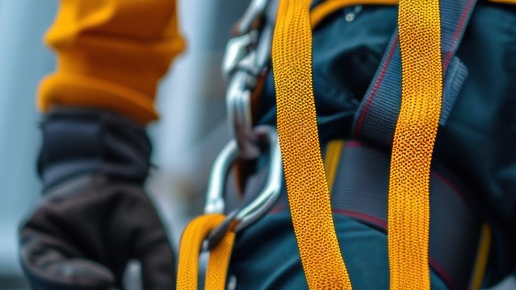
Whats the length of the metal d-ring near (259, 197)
Around 0.3 ft
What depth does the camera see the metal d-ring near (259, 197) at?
Around 4.1 ft
